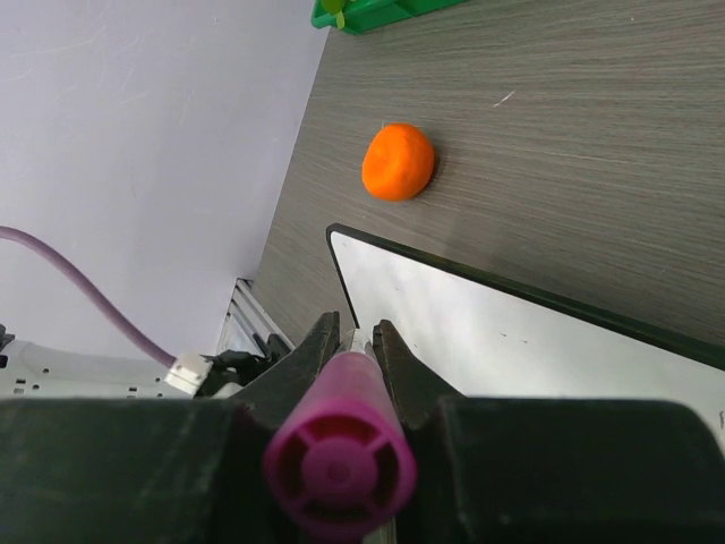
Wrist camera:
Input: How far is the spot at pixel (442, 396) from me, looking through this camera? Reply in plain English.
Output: Looking through the camera, the spot at pixel (442, 396) is about 8.1 cm away.
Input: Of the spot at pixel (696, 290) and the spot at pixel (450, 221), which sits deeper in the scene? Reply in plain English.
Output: Of the spot at pixel (696, 290) and the spot at pixel (450, 221), the one with the larger depth is the spot at pixel (450, 221).
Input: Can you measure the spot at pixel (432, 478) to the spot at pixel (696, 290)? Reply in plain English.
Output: The segment joining the spot at pixel (432, 478) and the spot at pixel (696, 290) has a length of 29.9 cm.
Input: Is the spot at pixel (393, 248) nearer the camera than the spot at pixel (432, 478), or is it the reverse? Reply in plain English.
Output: Between the spot at pixel (393, 248) and the spot at pixel (432, 478), the one closer to the camera is the spot at pixel (432, 478).
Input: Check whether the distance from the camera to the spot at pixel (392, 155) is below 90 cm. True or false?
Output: True.
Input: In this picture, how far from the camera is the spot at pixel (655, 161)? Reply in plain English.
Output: Looking through the camera, the spot at pixel (655, 161) is about 29.8 cm away.
